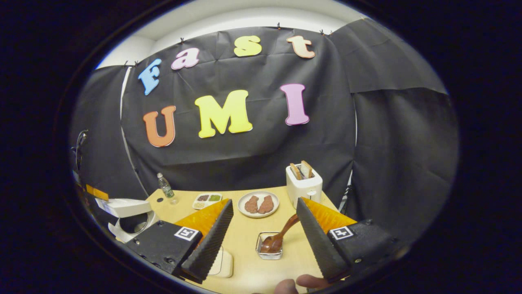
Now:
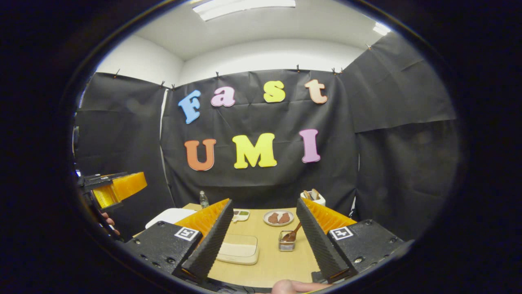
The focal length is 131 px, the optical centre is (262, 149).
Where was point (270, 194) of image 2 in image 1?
[247, 169]
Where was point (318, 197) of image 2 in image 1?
[311, 174]
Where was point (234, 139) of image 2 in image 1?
[197, 101]
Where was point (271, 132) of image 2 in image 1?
[243, 89]
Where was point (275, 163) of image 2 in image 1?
[250, 127]
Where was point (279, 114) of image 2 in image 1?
[253, 69]
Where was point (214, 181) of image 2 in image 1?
[178, 158]
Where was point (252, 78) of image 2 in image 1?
[222, 36]
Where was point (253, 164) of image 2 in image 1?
[221, 130]
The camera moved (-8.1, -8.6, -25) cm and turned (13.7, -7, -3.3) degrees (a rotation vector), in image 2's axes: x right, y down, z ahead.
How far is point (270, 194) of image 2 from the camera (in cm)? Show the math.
In image 1: (247, 169)
Lens distortion: too large to triangulate
Depth by eye ≈ 104.2 cm
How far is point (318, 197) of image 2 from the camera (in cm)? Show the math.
In image 1: (311, 174)
Lens distortion: too large to triangulate
Depth by eye ≈ 71.1 cm
